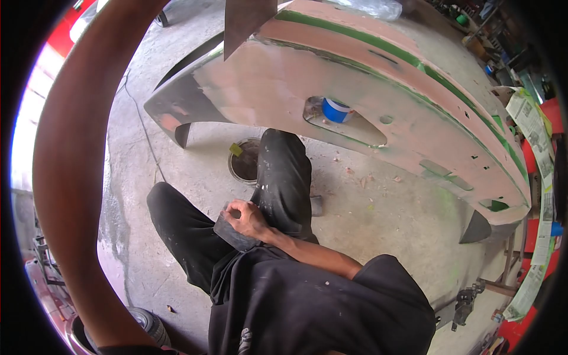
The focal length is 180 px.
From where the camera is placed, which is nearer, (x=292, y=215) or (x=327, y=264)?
(x=327, y=264)

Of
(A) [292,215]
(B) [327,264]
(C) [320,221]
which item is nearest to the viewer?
(B) [327,264]

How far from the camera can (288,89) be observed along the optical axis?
229 millimetres

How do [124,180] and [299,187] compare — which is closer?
[299,187]

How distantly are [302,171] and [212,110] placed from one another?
0.938ft

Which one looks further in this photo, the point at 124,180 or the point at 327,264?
the point at 124,180

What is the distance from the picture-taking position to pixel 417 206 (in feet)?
2.638

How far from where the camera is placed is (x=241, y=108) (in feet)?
1.003

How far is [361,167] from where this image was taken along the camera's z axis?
2.678 ft

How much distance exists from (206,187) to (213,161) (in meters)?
0.128

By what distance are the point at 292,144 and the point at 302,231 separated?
9.85 inches

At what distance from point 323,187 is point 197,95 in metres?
0.645

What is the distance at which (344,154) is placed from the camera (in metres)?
0.821

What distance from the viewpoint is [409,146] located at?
0.243 metres

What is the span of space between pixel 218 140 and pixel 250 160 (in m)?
0.293

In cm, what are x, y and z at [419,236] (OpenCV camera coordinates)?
(71.6, 30.2, 78.1)

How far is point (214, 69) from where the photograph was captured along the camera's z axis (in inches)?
8.57

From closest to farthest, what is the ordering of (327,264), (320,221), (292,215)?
(327,264) → (292,215) → (320,221)

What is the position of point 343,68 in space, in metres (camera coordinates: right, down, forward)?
(0.060, -0.124, 0.167)

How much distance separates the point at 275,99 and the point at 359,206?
26.84 inches

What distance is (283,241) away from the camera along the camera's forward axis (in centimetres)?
42.9

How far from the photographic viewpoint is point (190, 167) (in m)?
0.823

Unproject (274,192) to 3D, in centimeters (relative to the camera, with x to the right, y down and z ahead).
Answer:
(-3.8, 3.0, 47.6)
